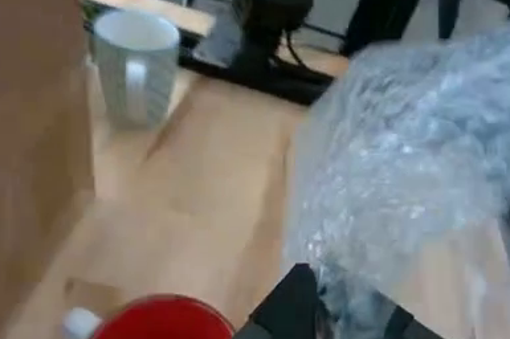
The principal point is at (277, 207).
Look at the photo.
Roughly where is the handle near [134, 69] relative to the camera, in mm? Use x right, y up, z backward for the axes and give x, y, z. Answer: (-141, 134, -420)
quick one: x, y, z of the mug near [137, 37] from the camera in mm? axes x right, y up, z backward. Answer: (-149, 179, -453)
